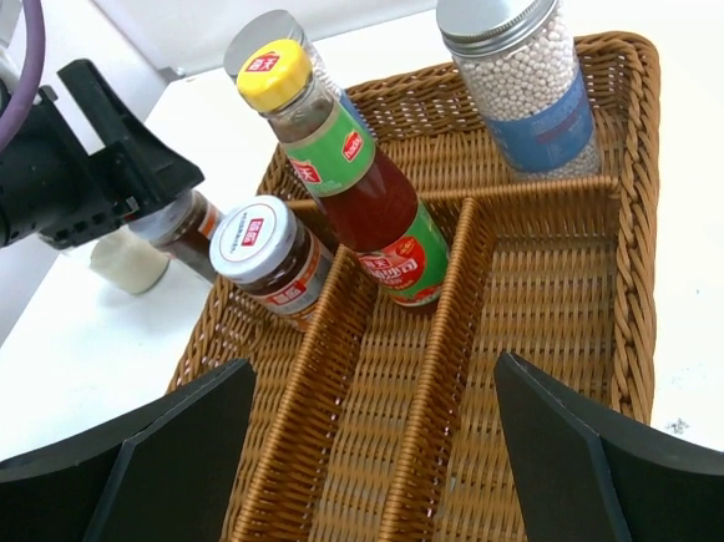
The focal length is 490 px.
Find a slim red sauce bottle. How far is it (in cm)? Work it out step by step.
Pixel: (378, 217)
Edge pixels: (316, 199), (383, 154)
Span in pixels = sqrt((383 - 316)^2 + (199 - 154)^2) = 81 px
Physical span: about 4.1 cm
Distance from the camera = focal length * physical span / span in pixels = 490 * 4.1 / 81 = 24.8 cm
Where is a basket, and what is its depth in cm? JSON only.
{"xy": [375, 454], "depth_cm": 30.9}
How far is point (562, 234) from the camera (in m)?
0.31
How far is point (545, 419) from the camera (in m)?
0.10
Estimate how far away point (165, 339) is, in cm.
46.3
